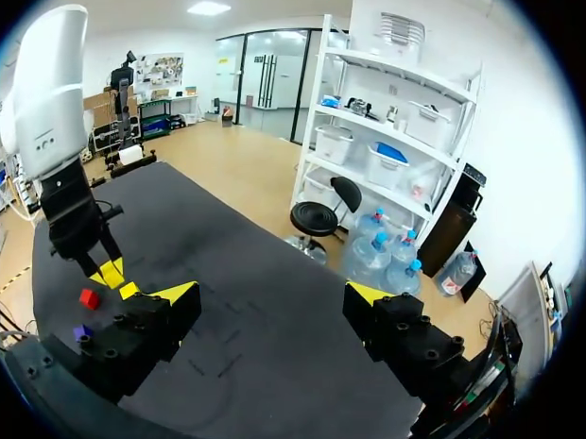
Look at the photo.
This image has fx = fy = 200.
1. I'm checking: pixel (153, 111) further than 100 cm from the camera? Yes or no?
Yes
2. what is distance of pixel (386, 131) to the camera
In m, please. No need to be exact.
I'd say 1.11 m.
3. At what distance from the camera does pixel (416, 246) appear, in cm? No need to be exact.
The depth is 119 cm.
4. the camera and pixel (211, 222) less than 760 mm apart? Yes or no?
Yes
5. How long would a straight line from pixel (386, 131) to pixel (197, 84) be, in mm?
~4213 mm
